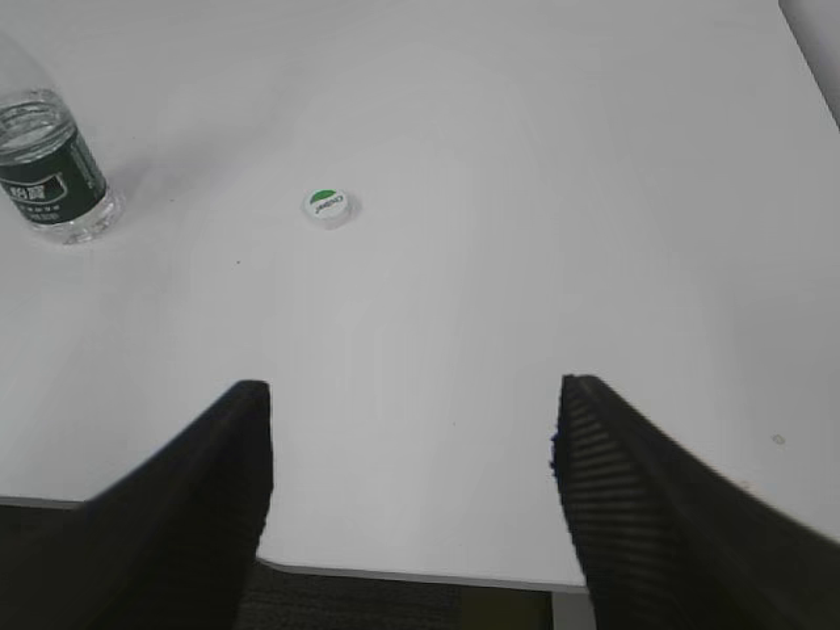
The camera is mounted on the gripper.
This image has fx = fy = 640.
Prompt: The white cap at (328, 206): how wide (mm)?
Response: 34 millimetres

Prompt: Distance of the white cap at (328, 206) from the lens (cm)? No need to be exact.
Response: 46 centimetres

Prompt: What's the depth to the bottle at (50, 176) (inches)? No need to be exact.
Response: 16 inches

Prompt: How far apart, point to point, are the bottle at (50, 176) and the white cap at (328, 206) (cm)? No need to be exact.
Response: 17 centimetres

